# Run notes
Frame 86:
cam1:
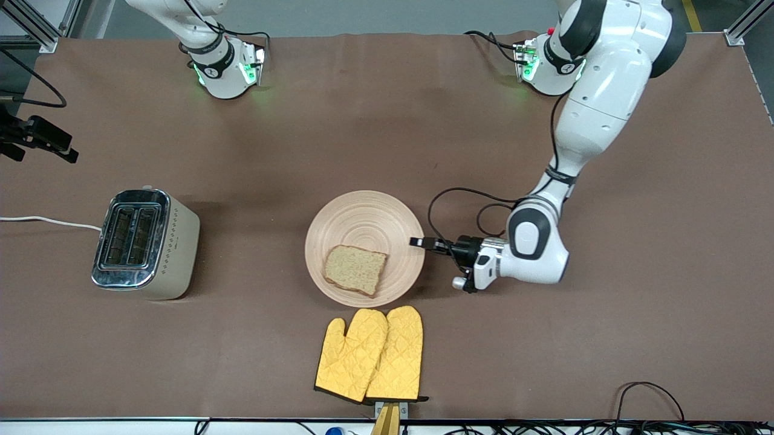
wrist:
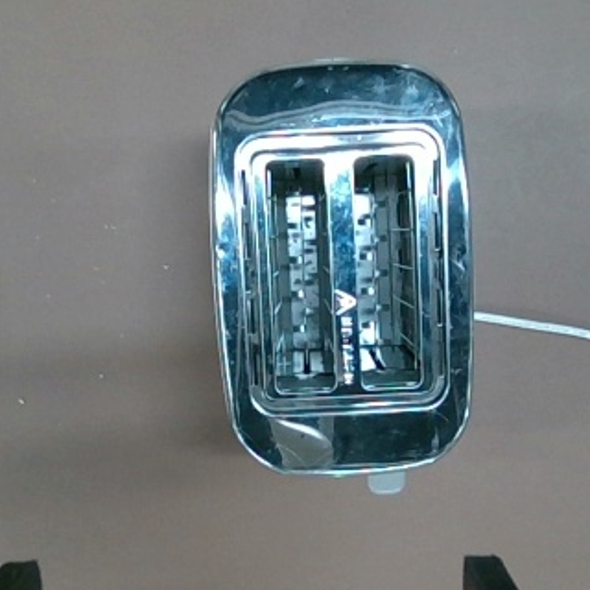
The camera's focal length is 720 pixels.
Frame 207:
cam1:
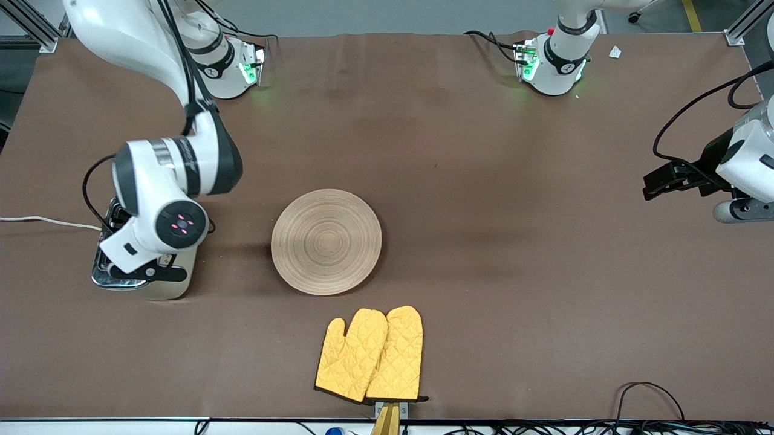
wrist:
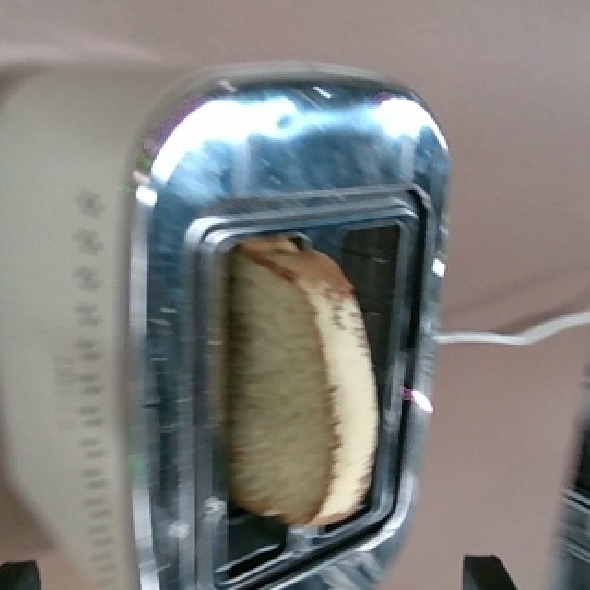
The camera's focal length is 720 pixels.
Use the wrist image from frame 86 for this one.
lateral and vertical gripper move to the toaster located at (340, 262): 3.7 centimeters to the right / 5.7 centimeters up
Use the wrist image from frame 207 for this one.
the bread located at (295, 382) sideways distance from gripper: 1.0 centimeters to the right
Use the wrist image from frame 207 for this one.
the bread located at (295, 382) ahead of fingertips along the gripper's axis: 8.3 centimeters
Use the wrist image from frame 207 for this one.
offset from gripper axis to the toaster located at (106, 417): 5.7 centimeters to the left / 1.2 centimeters up
